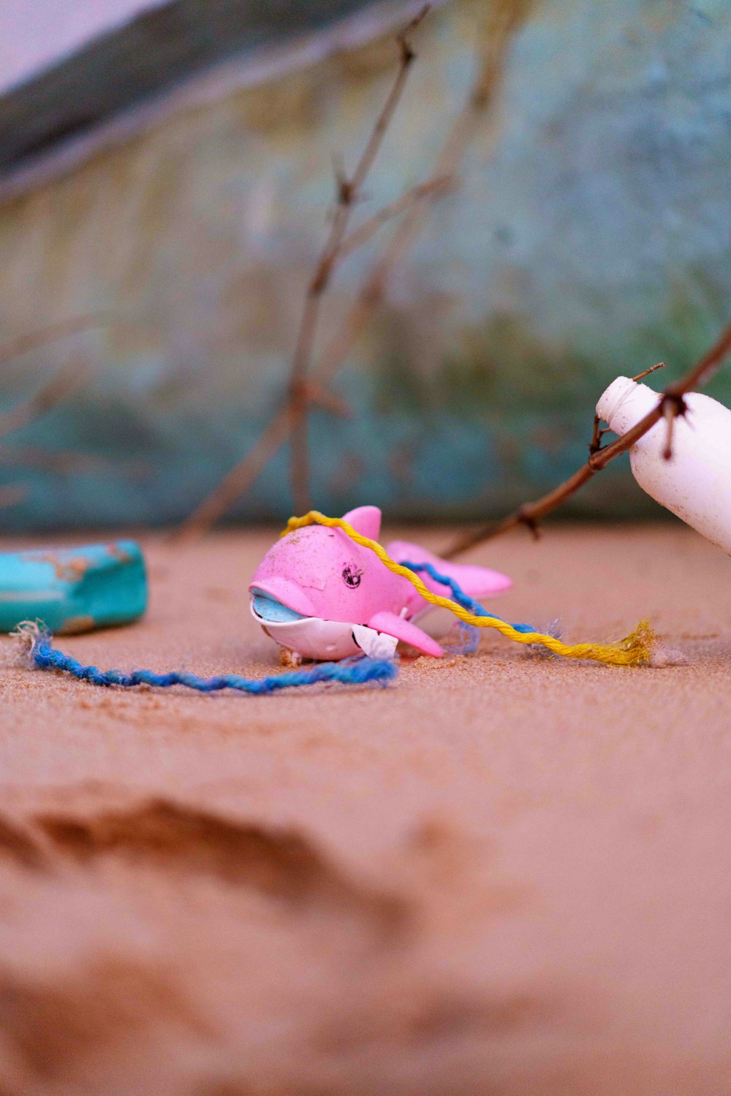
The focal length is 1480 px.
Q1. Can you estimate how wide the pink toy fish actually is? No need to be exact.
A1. 0.05 m wide.

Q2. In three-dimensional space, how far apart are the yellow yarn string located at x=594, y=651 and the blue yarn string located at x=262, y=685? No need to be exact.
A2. Roughly 0.12 m.

